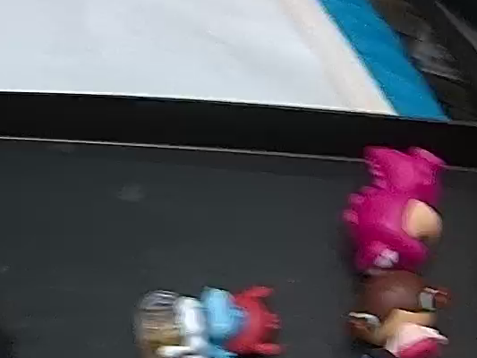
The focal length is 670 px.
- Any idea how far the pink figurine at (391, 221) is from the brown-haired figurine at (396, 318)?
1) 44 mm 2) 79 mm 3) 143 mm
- 1) 44 mm
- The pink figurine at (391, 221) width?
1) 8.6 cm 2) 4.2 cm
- 2) 4.2 cm
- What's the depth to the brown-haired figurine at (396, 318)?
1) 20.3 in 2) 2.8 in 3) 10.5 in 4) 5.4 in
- 3) 10.5 in
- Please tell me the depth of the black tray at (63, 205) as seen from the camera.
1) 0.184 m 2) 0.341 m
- 2) 0.341 m
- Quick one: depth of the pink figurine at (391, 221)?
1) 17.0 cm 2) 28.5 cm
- 2) 28.5 cm
